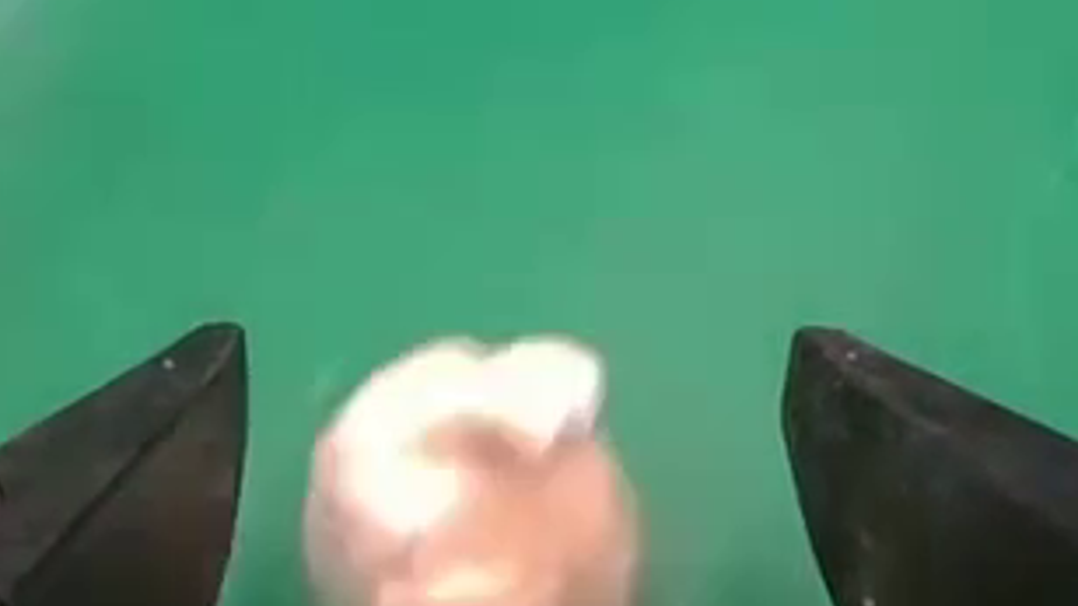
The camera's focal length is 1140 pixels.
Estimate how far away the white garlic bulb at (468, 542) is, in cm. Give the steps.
True size ≈ 3.2 cm
Opposite edges: (306, 542), (638, 542)
Apparent size = 638 − 306 = 332 px
Distance = focal length × true size / apparent size = 1140 × 3.2 / 332 = 11.0 cm
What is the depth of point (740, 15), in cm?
19.7
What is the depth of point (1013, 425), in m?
0.081
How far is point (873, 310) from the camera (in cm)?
15.0
